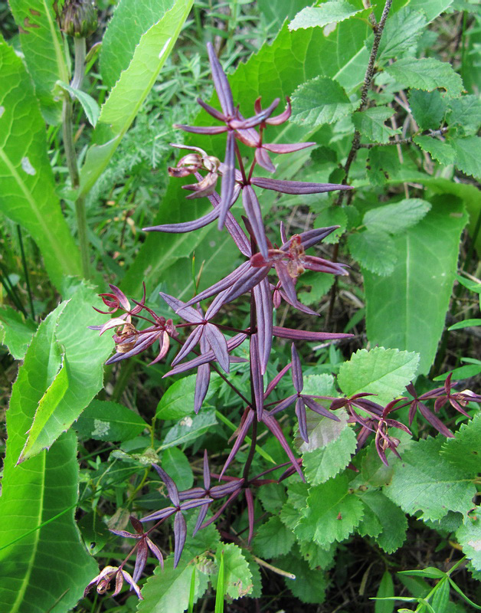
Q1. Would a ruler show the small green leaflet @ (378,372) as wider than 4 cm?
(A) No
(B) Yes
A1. A

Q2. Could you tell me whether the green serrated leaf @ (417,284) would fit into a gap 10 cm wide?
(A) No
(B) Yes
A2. B

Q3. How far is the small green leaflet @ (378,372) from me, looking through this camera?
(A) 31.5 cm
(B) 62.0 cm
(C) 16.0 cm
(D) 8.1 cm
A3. A

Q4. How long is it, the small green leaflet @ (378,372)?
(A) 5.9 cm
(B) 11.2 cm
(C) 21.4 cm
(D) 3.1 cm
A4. D

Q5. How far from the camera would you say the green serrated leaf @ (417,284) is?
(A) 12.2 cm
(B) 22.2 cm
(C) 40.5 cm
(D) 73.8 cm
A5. C

